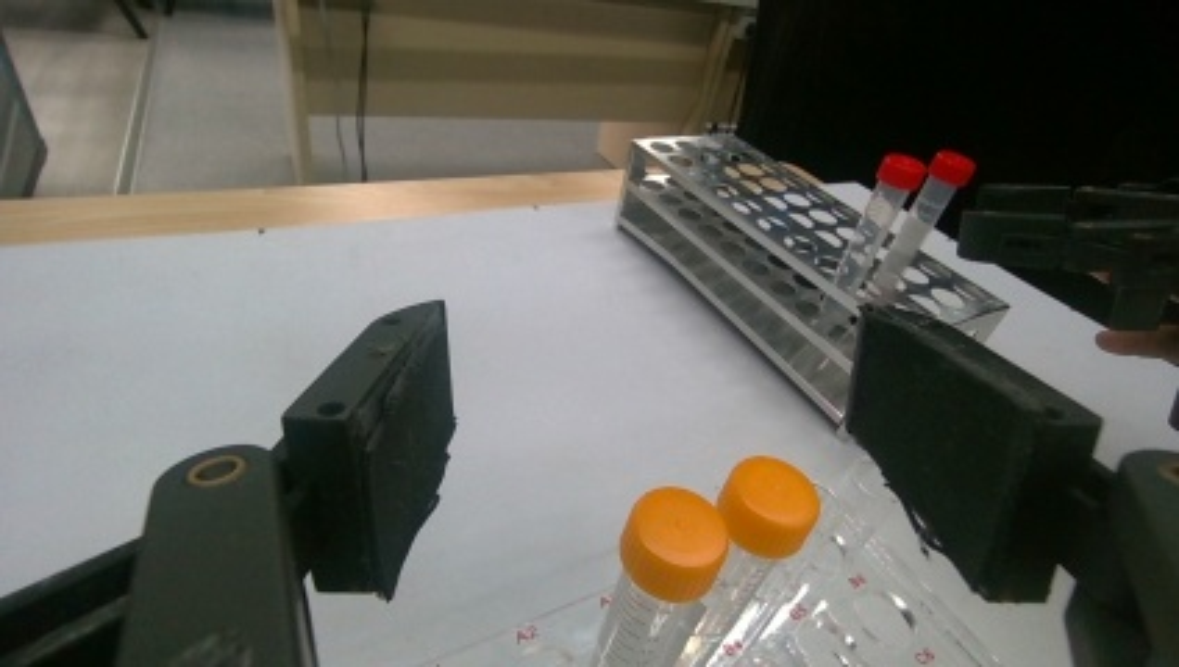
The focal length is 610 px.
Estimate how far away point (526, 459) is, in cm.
28.4
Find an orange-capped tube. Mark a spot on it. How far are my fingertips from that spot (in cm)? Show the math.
Where the fingertips would meet: at (642, 344), depth ~ 11.2 cm
Orange-capped tube: at (674, 546), depth ~ 11.9 cm
Forward = object depth - fingertip depth = 11.9 - 11.2 = 0.7 cm
Right of the fingertips ~ 0.7 cm
Down from the fingertips ~ 4.0 cm
Distance = sqrt(forward**2 + right**2 + down**2) = sqrt(0.7**2 + 0.7**2 + 4.0**2) = 4.1 cm
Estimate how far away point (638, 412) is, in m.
0.323
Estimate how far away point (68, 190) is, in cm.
165.0
